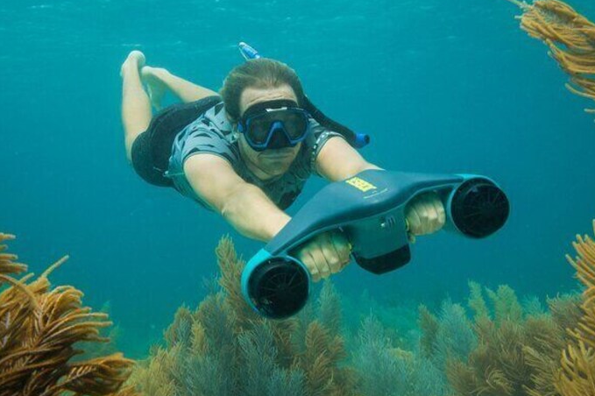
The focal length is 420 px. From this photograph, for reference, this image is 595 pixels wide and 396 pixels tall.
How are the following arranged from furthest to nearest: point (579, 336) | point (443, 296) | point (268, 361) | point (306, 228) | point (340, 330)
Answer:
point (443, 296) > point (340, 330) > point (268, 361) > point (579, 336) > point (306, 228)

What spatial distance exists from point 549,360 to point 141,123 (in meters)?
6.85

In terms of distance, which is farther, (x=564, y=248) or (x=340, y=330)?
(x=564, y=248)

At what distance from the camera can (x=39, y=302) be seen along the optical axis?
6.52 feet

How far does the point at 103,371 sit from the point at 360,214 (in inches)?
59.3

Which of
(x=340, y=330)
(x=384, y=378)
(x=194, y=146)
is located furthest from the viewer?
(x=340, y=330)

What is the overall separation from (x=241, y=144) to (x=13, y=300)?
2468mm

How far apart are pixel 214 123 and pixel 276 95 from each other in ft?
2.86

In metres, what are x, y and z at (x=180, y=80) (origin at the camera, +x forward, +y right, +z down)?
(8.34, -2.37, -2.39)

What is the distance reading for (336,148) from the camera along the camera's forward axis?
3826 millimetres

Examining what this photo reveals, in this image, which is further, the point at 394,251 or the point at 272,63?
the point at 272,63

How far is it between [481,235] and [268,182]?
8.53 feet

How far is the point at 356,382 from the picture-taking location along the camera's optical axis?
20.9 feet

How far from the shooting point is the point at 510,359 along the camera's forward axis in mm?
6015

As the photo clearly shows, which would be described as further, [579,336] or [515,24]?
[515,24]

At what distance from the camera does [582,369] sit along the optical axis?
2.70m

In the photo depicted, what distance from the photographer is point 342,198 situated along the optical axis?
91.0 inches

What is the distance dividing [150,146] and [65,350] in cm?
410

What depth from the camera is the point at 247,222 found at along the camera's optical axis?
9.10ft

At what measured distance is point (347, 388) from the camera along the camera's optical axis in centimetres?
617

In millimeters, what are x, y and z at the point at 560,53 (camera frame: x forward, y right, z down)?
(2738, 1707, -939)

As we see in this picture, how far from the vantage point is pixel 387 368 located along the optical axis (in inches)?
252

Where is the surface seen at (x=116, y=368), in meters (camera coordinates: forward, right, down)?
(2.10, -0.91, 0.85)
